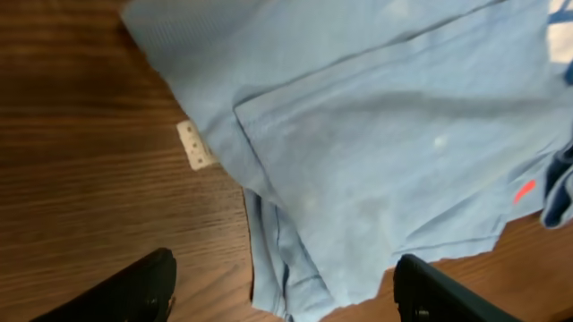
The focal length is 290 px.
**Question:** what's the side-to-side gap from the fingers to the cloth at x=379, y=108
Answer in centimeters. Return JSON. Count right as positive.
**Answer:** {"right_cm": 5.0}

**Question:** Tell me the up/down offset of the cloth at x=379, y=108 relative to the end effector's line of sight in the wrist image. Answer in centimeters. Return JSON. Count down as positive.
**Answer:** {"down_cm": -2.9}

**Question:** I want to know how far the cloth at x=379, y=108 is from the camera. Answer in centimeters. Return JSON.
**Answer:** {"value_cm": 15.6}

